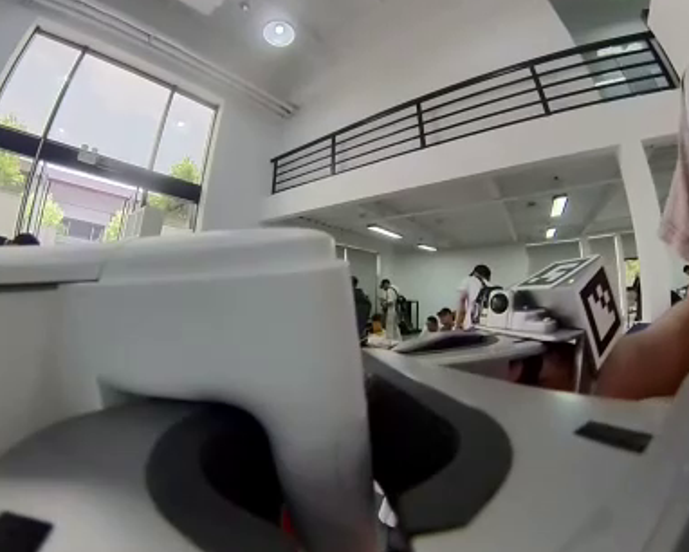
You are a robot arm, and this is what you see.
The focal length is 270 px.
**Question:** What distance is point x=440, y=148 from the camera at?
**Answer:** The depth is 109.7 inches.

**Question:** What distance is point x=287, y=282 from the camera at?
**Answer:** The depth is 2.7 inches.

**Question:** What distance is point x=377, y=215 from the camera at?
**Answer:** The depth is 178.7 inches.

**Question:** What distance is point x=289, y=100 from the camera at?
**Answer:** The depth is 170.7 inches.

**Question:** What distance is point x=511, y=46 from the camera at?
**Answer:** The depth is 91.2 inches.

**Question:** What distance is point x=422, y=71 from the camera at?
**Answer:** The depth is 117.0 inches.

